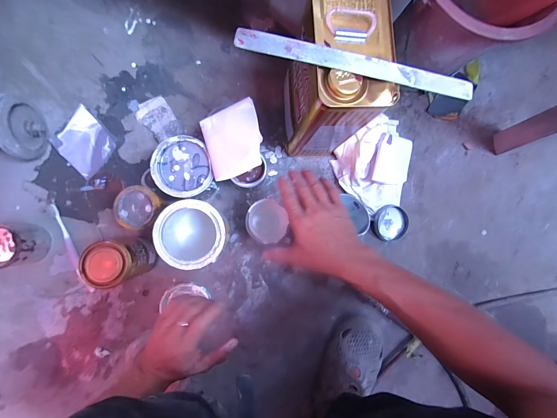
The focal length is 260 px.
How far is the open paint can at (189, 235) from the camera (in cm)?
47.4
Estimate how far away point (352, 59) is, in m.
0.325
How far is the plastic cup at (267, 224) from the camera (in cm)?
50.1
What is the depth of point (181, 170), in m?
0.425
